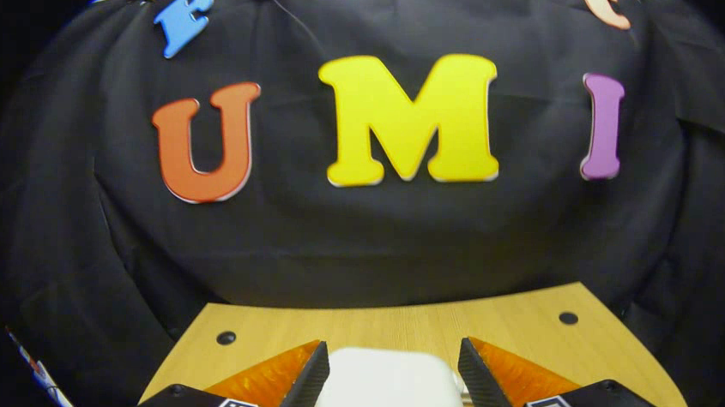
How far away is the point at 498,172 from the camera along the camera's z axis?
1.290ft

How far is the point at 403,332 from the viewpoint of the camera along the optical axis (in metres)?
0.462

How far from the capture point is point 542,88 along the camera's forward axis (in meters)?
0.344

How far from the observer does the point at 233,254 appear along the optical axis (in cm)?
46.1

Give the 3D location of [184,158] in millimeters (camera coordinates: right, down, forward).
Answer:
(-330, -100, 417)

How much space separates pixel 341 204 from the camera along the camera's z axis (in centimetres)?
42.4

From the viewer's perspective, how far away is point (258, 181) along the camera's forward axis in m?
0.421

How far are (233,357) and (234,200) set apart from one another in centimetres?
34.1

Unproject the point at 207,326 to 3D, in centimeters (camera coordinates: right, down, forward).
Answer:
(-37.4, 30.4, 49.6)

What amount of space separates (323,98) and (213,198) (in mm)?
266

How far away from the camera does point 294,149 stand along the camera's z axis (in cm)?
40.5

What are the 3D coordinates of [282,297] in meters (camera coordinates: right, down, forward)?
(-0.161, 0.203, 0.485)

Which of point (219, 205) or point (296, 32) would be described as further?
point (219, 205)

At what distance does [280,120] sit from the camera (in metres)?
0.394

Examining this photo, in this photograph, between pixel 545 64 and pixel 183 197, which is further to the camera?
pixel 183 197

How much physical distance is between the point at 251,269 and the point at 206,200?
0.551ft

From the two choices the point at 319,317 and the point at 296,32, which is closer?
the point at 296,32

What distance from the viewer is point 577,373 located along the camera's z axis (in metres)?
0.262

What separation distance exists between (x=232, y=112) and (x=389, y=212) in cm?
32.6

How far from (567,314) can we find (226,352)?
0.723 metres

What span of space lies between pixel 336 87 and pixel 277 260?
1.109ft
